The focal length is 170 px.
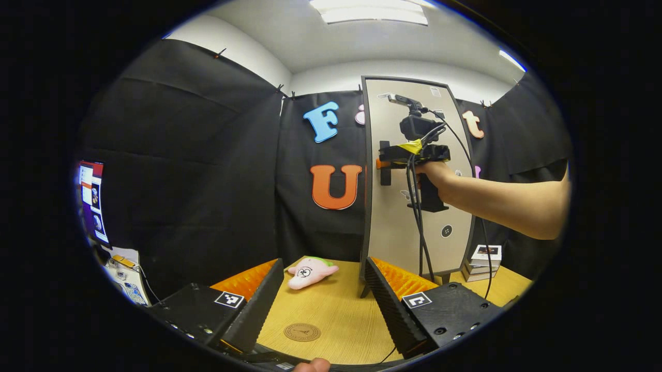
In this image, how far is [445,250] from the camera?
39.5cm

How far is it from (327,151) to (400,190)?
67.3cm

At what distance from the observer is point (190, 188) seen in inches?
23.21

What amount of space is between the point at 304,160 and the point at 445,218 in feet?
2.87

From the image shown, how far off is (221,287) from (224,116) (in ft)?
3.10

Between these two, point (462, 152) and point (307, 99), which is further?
point (307, 99)

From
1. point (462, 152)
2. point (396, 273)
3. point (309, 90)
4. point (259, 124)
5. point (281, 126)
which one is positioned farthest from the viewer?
point (309, 90)

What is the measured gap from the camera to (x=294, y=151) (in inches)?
41.49

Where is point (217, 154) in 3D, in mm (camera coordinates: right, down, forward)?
(-581, -197, 701)

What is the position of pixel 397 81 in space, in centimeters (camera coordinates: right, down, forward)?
(26.9, -47.3, 48.5)

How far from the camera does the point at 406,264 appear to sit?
16.91 inches

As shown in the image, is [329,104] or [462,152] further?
[329,104]

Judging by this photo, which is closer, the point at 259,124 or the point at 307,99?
the point at 259,124

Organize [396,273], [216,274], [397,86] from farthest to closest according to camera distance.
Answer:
1. [216,274]
2. [397,86]
3. [396,273]

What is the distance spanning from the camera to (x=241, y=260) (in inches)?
30.88

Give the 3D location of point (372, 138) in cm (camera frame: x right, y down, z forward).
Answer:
(13.3, -17.4, 48.6)

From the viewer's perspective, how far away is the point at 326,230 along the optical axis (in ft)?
3.12

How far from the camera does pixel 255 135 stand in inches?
34.92

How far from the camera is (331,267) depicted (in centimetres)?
58.7

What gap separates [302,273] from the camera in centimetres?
56.1

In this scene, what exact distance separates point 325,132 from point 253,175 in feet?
1.84

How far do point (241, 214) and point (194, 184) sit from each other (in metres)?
0.33

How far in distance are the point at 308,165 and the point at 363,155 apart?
35.3 cm
